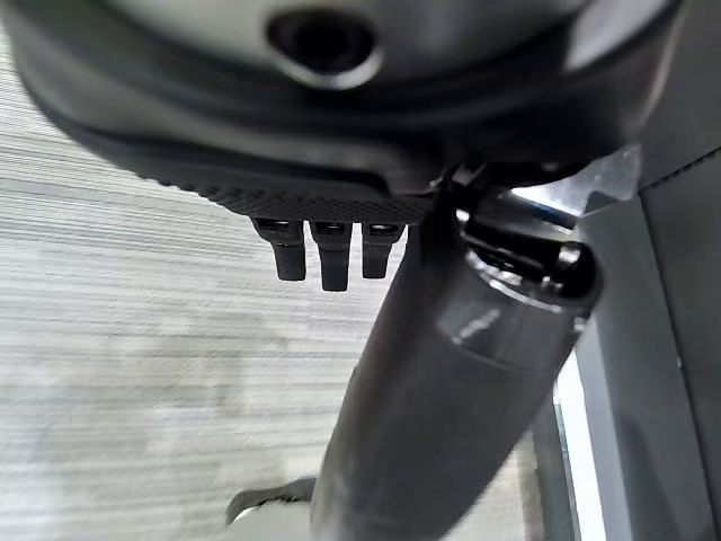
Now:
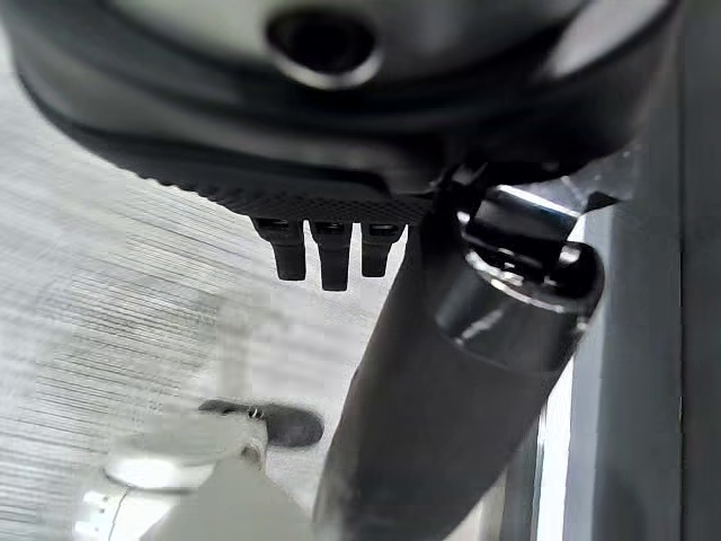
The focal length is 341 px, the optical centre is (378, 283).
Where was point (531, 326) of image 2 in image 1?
on the gripper
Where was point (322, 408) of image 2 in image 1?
hidden
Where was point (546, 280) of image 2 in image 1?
on the gripper
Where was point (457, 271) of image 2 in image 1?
on the gripper
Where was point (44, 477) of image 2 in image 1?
out of view
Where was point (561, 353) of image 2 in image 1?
on the gripper
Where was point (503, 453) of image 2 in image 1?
on the gripper
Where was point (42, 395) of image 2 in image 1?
out of view
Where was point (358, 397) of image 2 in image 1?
on the gripper
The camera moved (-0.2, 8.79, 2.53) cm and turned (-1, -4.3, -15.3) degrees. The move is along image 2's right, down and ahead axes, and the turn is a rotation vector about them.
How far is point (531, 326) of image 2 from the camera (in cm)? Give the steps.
Match in image 1: it moves with the camera, so can't triangulate
Depth by eye: about 7.0 cm
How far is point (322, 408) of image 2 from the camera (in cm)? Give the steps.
Match in image 1: hidden, so can't triangulate
Depth by eye: about 51.7 cm
